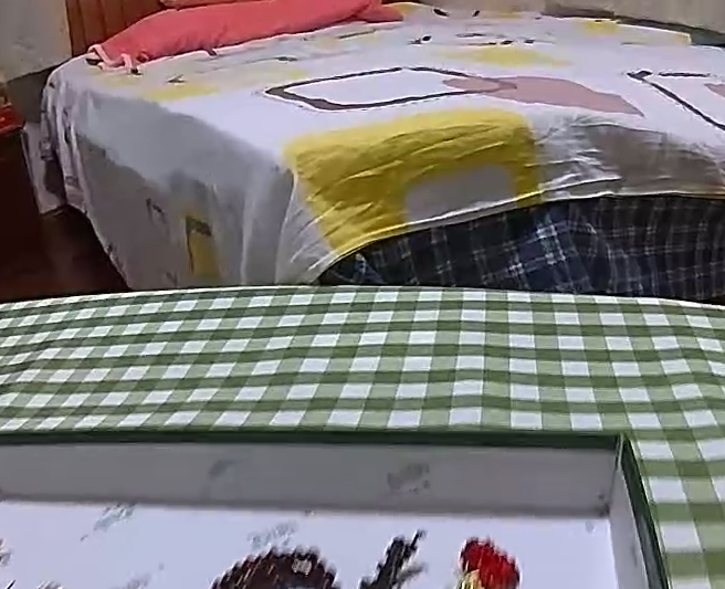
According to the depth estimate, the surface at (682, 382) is thirty-three centimetres from the camera.
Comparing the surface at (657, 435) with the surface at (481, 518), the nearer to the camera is the surface at (481, 518).
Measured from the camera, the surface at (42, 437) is twenty-six centimetres away.
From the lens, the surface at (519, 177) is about fifty-seven centimetres away.
